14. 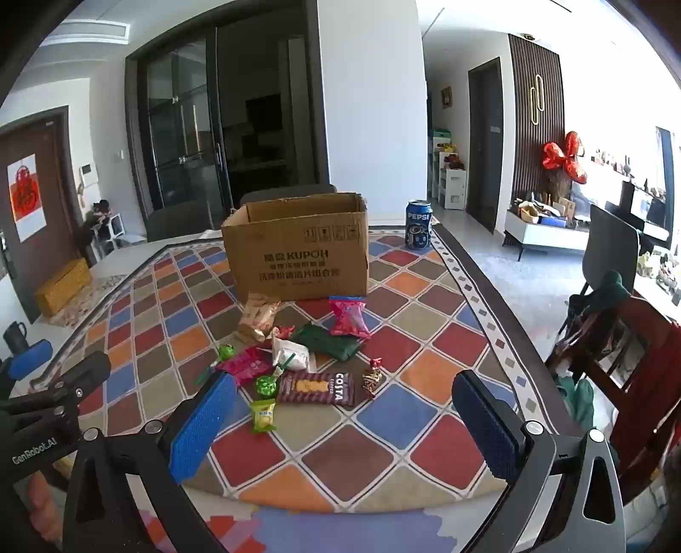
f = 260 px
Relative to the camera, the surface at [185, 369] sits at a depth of thirty-two centimetres.
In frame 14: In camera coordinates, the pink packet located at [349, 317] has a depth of thirty-seven centimetres.
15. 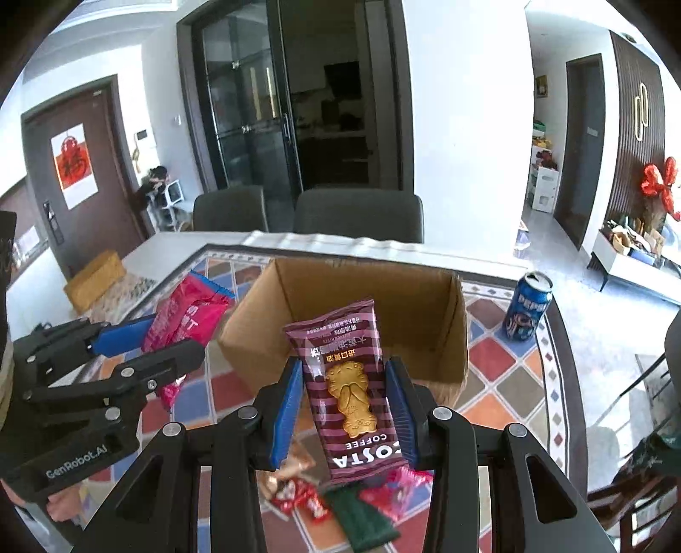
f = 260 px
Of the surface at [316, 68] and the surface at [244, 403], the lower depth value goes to the surface at [244, 403].
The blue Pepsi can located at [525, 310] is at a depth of thirty-two centimetres.
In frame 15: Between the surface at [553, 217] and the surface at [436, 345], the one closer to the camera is the surface at [436, 345].
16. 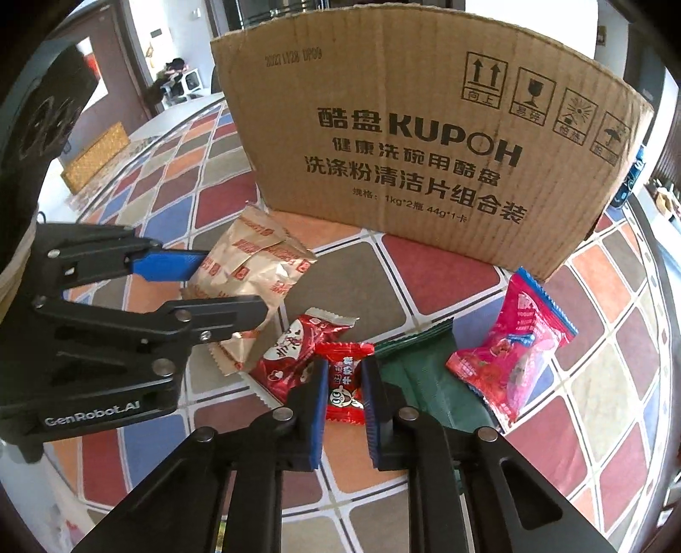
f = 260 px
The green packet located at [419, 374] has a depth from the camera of twelve centimetres.
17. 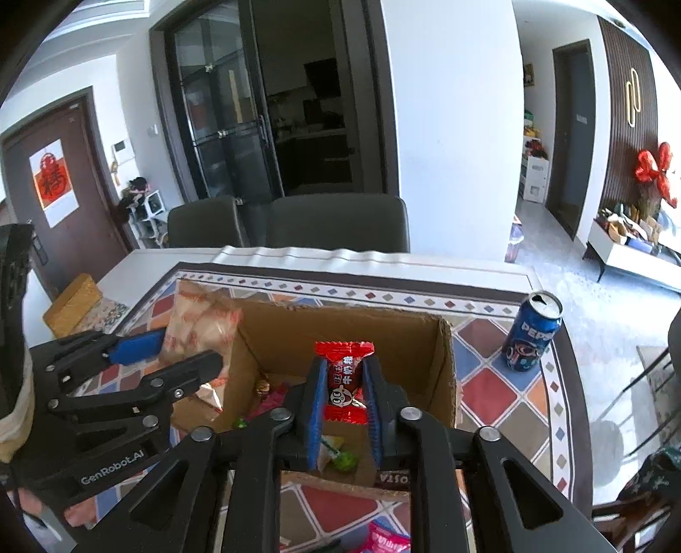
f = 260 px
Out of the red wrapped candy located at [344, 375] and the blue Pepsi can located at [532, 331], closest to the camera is the red wrapped candy.
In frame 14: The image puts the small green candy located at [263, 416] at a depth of twenty-five centimetres.
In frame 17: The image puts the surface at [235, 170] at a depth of one hundred fifty-one centimetres.
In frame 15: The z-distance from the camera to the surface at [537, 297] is thirty centimetres.
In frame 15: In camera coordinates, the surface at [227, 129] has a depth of one hundred forty-seven centimetres.
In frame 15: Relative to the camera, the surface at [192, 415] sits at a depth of thirty-two centimetres.
